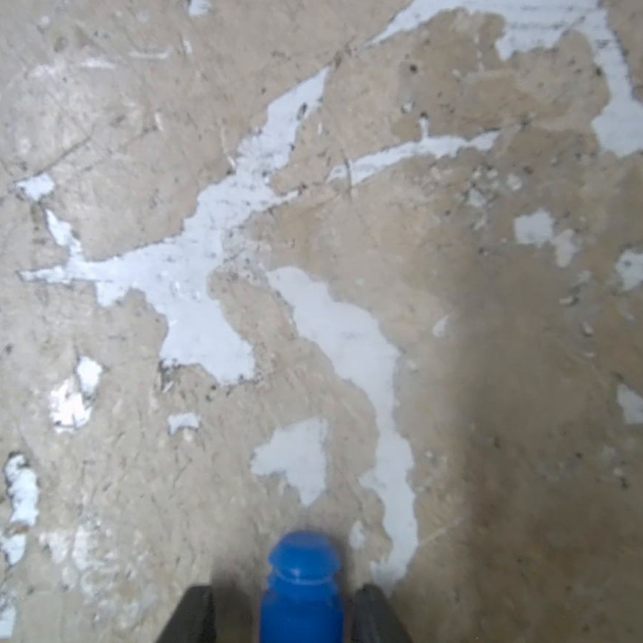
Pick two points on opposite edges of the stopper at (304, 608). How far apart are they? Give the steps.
Actual size ≈ 1.5 cm
Edge pixels: (260, 607), (343, 609)
Apparent size = √((343 − 260)² + (609 − 607)²) = 83 px
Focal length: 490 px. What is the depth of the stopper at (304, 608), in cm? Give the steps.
Distance from the camera = focal length × actual size ÷ apparent size = 490 × 1.5 ÷ 83 = 8.9 cm
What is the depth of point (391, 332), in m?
0.100
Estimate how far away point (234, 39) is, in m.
0.100
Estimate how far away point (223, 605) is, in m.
0.100
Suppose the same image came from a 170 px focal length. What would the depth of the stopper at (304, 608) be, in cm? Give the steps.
Distance from the camera = focal length × actual size ÷ apparent size = 170 × 1.5 ÷ 83 = 3.1 cm
